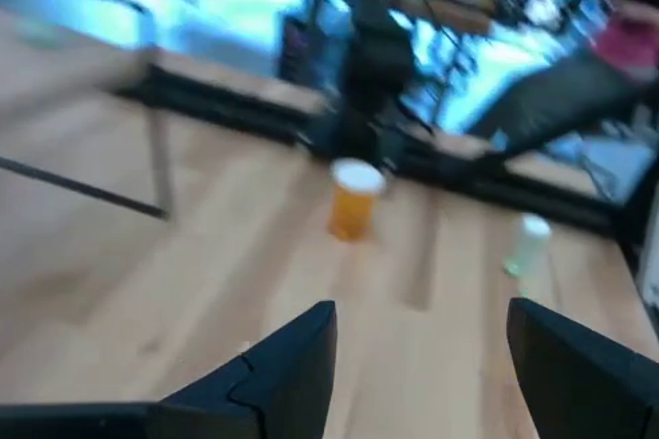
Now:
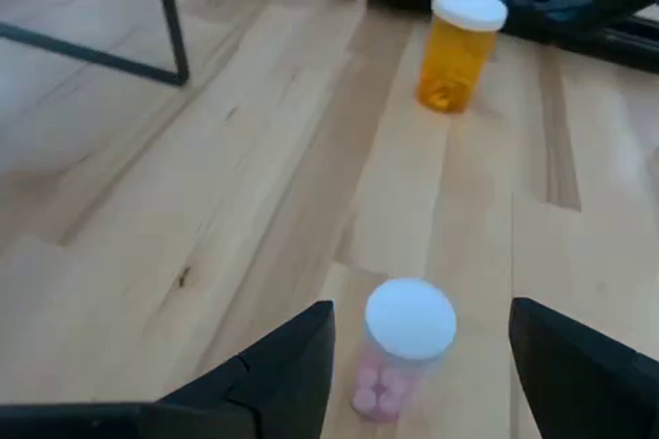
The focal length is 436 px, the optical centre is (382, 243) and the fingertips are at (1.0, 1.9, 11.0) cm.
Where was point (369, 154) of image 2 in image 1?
[284, 269]
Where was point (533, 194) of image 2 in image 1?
[398, 300]
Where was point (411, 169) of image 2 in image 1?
[313, 281]
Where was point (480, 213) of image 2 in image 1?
[355, 312]
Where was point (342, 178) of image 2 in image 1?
[263, 286]
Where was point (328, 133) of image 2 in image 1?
[259, 254]
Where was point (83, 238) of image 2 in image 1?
[90, 321]
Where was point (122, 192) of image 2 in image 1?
[117, 291]
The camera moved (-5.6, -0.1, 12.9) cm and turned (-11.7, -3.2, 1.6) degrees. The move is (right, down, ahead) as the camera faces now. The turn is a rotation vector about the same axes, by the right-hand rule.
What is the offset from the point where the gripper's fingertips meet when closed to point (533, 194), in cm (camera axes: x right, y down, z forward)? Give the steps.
Match in image 1: (398, 300)
Lens distortion: small
Corrected for the turn = (398, 300) rotated by (11.7, 3.2, -1.6) degrees = (423, 210)
Parallax in x = 423 - 533 = -110 px
Pixels from centre = 423 - 382 = 41 px
Depth = (focal length × move right - pixels from centre × move ahead) / parallax = (436 × (-5.6) - 41 × 12.9) / (-110) = (-2441.6 - 528.9) / (-110) = -2970.5 / (-110) = 27.0 cm
Right of the camera ≈ 9.5 cm
Down from the camera ≈ -3.0 cm
Offset = (right, down, depth) - fingertips = (9.5, -3.0, 27.0) - (1.0, 1.9, 11.0) = (8.5, -4.9, 16.0) cm
Between the fingers? no
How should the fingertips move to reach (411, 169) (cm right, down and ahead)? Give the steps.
Match in image 1: (313, 281)
Lens distortion: small
Corrected for the turn = (313, 281) rotated by (11.7, 3.2, -1.6) degrees = (338, 193)
Parallax in x = 338 - 411 = -73 px
Pixels from centre = 338 - 382 = -44 px
Depth = (focal length × move right - pixels from centre × move ahead) / parallax = (436 × (-5.6) - (-44) × 12.9) / (-73) = (-2441.6 - (-567.6)) / (-73) = -1874 / (-73) = 25.7 cm
Right of the camera = (x - centre x) × depth / focal length = (411 - 382) × 25.7 / 436 = 1.7 cm
Down from the camera = (y - centre y) × depth / focal length = (169 - 243) × 25.7 / 436 = -4.4 cm
Offset = (right, down, depth) - fingertips = (1.7, -4.4, 25.7) - (1.0, 1.9, 11.0) = (0.7, -6.3, 14.7) cm
Between the fingers? no
